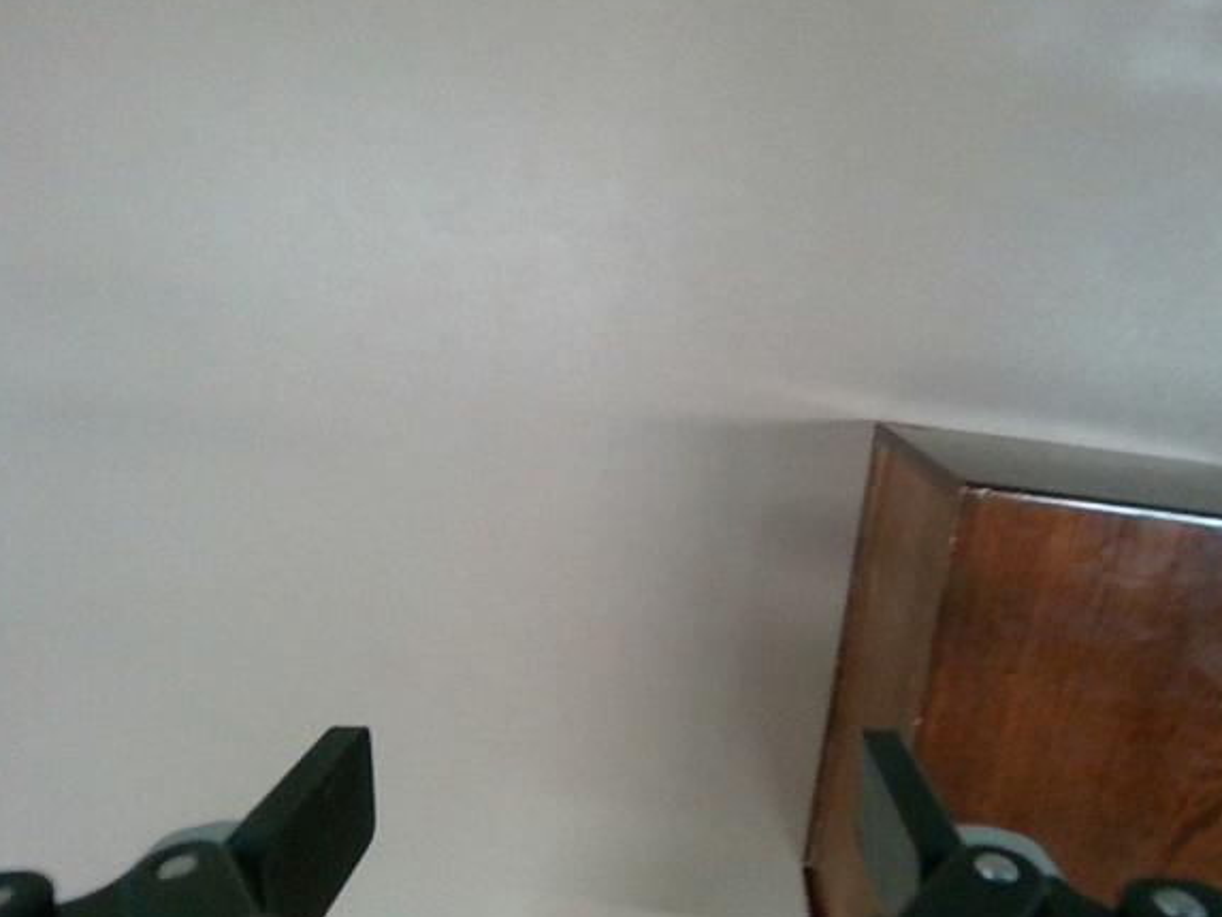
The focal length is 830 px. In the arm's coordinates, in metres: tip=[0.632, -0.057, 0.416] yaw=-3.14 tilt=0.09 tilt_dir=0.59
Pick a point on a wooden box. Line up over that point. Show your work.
Wooden box: pixel (1097, 634)
Going straight down, the gripper lands at: (695, 467)
Gap right in the picture ≈ 0.187 m
Gap up in the picture ≈ -0.046 m
Picture right, in the arm's axes = (cos(yaw), sin(yaw)) = (cos(-3.14), sin(-3.14)) = (-1.000, -0.002)
Picture up, in the arm's axes = (-sin(yaw), cos(yaw)) = (0.002, -1.000)
Move = gap right × picture right + gap up × picture up = 0.187 × (-1.000, -0.002) + (-0.046) × (0.002, -1.000) = (-0.187, 0.046) m
Target = tip + move = (0.632, -0.057) + (-0.187, 0.046) = (0.445, -0.011) m
Length of the move = √((-0.187)² + 0.046²) = 0.193 m
Already lined up (within 0.02 m)? 0.193 ≥ 0.02, so no
